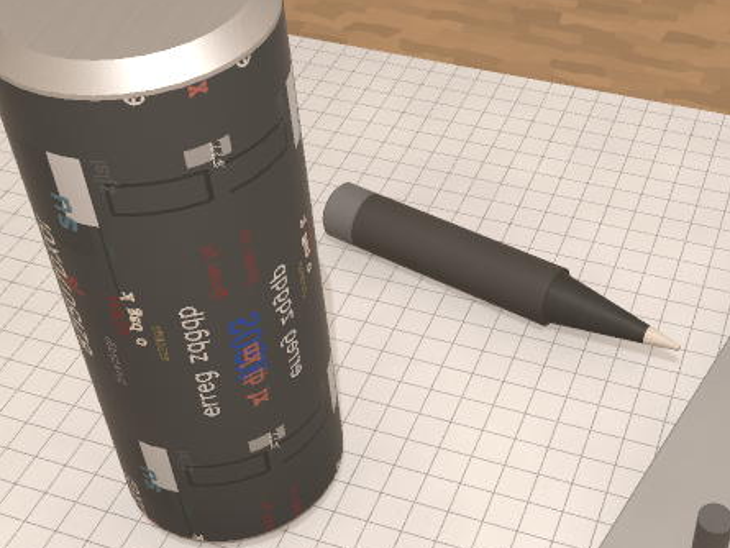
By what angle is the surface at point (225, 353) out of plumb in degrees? 0
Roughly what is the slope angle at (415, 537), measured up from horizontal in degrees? 0
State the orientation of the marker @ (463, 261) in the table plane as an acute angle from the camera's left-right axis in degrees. 35
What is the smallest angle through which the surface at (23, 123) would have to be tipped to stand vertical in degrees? 0
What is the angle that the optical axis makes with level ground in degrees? 44
